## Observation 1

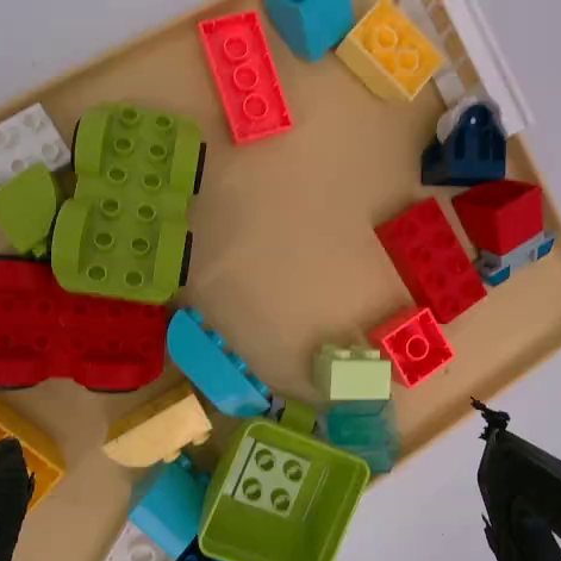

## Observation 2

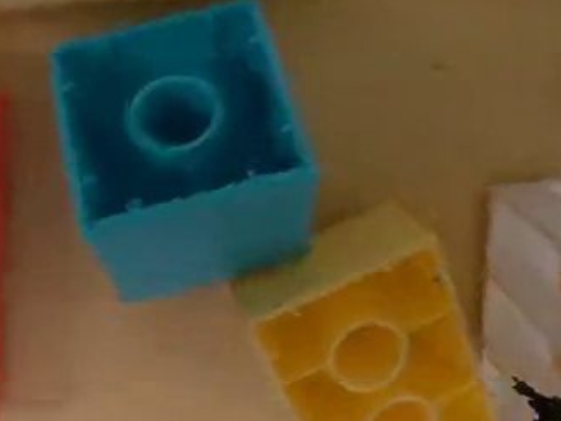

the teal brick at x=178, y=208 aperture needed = 3.4 cm.
